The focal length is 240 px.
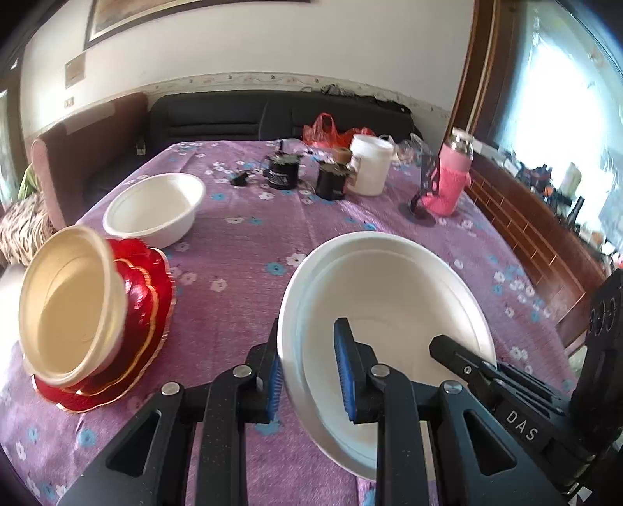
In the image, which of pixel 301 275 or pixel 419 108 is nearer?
pixel 301 275

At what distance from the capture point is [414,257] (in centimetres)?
15.2

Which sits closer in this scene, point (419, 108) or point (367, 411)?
point (367, 411)

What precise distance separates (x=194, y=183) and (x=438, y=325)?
1.100ft

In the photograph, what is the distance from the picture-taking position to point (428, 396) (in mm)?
66

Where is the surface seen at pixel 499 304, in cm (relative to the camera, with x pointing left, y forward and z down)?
(-29.8, 28.7, 6.6)

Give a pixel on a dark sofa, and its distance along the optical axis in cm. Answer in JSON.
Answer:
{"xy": [253, 116], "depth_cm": 121.2}

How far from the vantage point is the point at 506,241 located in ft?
2.688

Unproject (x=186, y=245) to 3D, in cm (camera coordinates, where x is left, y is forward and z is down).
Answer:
(16.5, 28.6, -2.3)

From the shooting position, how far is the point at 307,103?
3.953ft

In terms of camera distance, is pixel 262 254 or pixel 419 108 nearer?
pixel 262 254

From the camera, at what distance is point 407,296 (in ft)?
0.511

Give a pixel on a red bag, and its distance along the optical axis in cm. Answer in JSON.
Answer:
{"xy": [327, 132], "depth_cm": 101.3}

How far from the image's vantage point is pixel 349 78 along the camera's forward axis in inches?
49.51

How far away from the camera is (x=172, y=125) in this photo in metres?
1.152

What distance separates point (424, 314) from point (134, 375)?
223 millimetres

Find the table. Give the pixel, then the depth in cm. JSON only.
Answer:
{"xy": [241, 272], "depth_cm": 26.9}

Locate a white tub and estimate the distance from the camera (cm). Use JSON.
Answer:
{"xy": [370, 164], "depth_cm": 40.8}

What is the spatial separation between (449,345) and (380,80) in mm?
1780

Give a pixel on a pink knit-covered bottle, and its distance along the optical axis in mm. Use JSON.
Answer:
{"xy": [451, 175], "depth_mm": 382}

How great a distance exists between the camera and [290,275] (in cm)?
27.6

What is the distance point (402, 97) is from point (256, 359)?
6.157 ft

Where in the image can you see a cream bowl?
(70, 304)
